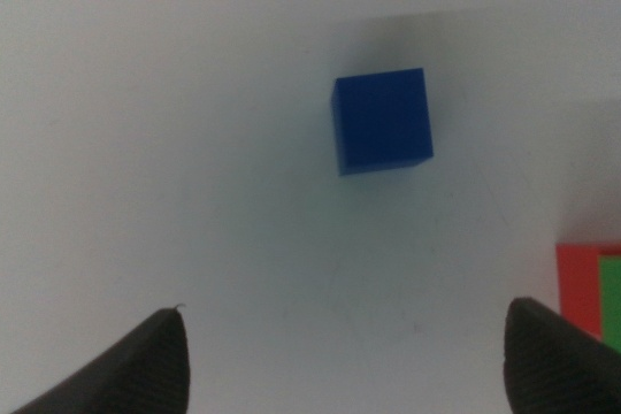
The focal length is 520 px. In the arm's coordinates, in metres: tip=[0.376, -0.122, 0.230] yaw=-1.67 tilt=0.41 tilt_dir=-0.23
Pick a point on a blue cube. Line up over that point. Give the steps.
Blue cube: pixel (380, 101)
Where the gripper would land: (322, 261)
Error right in the picture ≈ 0.034 m
Error up in the picture ≈ 0.090 m
Picture right, in the arm's axes = (cos(yaw), sin(yaw)) = (cos(-1.67), sin(-1.67)) = (-0.099, -0.995)
Picture up, in the arm's axes = (-sin(yaw), cos(yaw)) = (0.995, -0.099)
Move = error right × picture right + error up × picture up = 0.034 × (-0.099, -0.995) + 0.090 × (0.995, -0.099) = (0.086, -0.043) m
New position = tip + move = (0.376, -0.122) + (0.086, -0.043) = (0.462, -0.165) m
Length of the move = √(0.086² + (-0.043)²) = 0.096 m
Lined up before moving (within 0.02 m)? 0.096 ≥ 0.02, so no
